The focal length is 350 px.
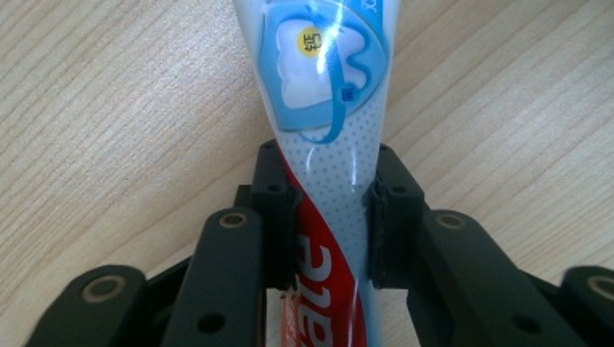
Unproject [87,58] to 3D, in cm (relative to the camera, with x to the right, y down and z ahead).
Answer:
(-6.6, -3.5, 10.4)

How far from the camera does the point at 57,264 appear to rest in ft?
0.40

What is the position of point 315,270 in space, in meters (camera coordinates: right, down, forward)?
(0.002, 0.024, 0.085)

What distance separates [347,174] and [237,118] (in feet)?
0.15

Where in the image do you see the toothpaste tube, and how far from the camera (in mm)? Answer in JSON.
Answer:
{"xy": [325, 126], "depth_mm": 78}

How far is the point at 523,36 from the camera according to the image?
0.11 m

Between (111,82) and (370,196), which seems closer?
(370,196)

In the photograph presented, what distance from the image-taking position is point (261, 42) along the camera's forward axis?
0.07m

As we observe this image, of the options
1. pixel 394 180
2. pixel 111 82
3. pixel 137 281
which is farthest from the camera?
pixel 111 82

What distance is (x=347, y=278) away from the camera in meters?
0.09

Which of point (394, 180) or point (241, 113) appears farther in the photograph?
point (241, 113)

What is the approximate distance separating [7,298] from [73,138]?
0.07 m

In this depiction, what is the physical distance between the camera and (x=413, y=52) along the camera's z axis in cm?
10.9

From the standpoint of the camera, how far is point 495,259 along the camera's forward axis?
6.5 cm

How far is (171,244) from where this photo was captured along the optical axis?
0.12 m

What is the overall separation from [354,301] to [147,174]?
3.03 inches

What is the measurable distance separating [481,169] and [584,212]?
43 mm

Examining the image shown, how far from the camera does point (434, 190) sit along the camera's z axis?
0.396 ft
